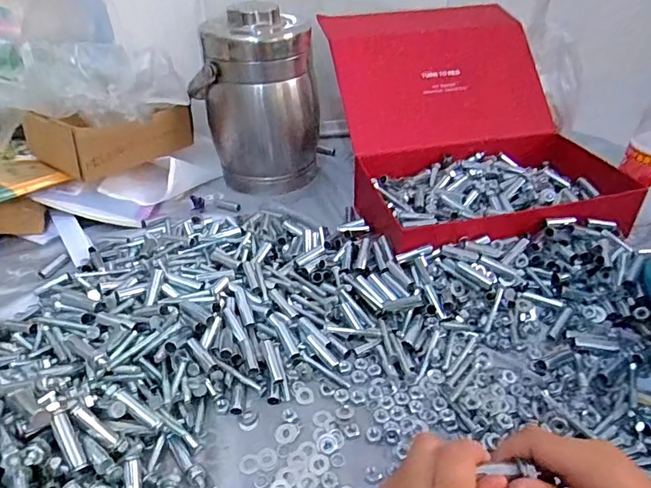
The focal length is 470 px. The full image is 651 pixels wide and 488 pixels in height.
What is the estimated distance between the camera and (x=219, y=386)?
0.41 meters

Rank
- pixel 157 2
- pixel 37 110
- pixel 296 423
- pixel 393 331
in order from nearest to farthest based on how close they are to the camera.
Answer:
1. pixel 296 423
2. pixel 393 331
3. pixel 37 110
4. pixel 157 2

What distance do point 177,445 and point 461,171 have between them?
0.46m

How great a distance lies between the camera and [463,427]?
37.5 centimetres

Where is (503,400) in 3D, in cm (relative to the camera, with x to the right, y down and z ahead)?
(14.9, 13.2, 38.5)

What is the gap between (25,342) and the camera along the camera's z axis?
1.440 ft

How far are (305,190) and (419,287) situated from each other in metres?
0.30

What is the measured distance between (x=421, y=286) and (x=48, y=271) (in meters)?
0.44

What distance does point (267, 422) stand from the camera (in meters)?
0.39

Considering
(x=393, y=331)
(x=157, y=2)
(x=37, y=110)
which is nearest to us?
(x=393, y=331)

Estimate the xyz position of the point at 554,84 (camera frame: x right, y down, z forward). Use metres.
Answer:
(0.364, -0.253, 0.755)

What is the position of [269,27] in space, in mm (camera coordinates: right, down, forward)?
(-73, -279, 616)

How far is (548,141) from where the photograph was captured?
672mm

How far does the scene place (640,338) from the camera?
0.45 m

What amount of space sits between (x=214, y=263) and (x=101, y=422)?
0.695 feet

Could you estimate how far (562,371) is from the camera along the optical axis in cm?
41.3

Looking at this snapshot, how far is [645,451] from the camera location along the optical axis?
34.7cm

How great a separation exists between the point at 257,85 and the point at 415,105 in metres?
0.22

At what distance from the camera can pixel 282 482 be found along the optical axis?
344mm

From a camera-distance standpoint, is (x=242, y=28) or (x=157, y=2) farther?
(x=157, y=2)

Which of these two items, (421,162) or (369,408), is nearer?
(369,408)

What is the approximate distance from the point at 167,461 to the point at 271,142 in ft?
1.49

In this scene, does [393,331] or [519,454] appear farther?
[393,331]
